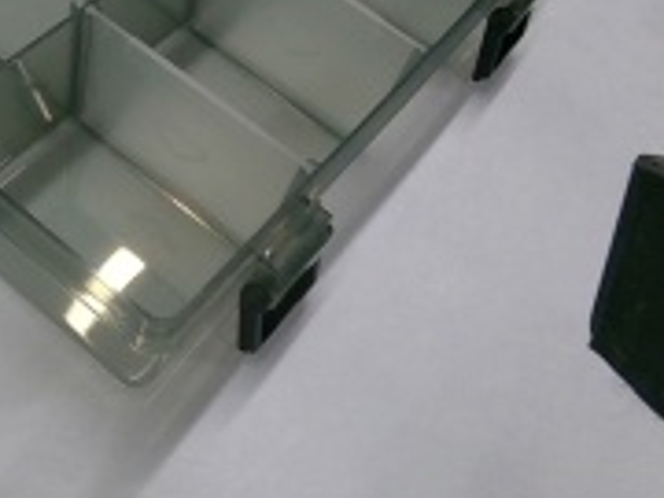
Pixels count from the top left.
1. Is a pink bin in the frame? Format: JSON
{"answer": false}
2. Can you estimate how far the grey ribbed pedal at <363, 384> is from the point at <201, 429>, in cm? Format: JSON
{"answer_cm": null}
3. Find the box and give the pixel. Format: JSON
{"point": [116, 49]}
